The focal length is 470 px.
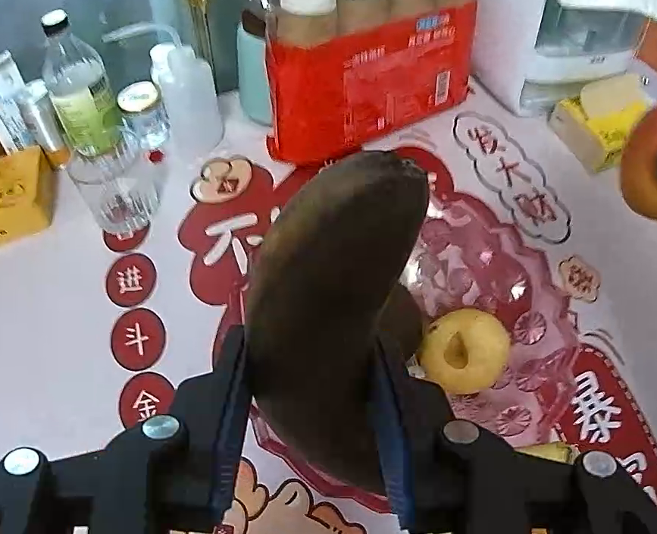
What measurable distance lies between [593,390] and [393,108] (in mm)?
375

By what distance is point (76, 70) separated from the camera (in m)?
0.424

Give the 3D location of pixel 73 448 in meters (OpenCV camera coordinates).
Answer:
(-0.216, 0.163, 0.339)

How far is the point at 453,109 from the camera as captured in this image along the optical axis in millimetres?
589

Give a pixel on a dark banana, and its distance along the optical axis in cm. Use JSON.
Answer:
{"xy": [328, 309], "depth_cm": 9.5}

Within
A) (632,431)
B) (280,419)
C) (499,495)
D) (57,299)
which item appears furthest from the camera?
(57,299)

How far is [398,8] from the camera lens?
0.436 meters

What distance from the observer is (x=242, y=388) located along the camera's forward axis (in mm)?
100

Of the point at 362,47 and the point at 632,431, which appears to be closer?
the point at 632,431

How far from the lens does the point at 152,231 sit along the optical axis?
47.0cm

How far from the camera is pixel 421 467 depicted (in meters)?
0.078

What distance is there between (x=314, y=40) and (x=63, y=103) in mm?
284

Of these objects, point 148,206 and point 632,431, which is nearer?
point 632,431

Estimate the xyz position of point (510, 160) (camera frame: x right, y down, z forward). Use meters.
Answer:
(0.228, -0.128, 0.538)

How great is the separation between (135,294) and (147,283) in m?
0.017

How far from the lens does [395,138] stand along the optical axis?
1.815 feet

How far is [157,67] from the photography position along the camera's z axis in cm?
47.8

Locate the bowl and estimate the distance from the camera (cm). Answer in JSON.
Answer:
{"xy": [489, 271], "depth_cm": 40.4}

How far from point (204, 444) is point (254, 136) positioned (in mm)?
515
